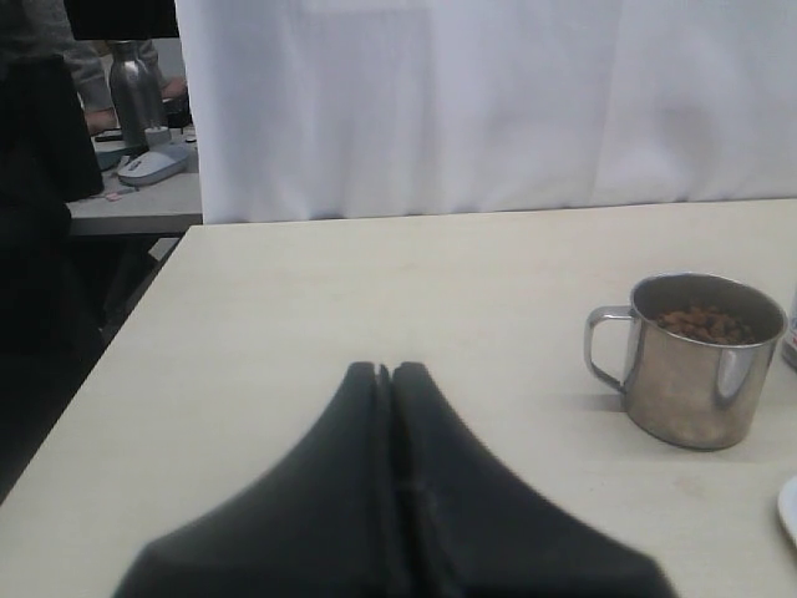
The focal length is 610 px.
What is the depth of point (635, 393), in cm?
38.4
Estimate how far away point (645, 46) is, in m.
0.604
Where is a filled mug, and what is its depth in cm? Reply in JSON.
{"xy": [697, 361], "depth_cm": 34.1}
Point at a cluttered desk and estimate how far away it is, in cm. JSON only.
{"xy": [137, 193], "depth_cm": 86.7}
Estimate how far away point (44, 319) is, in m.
0.776
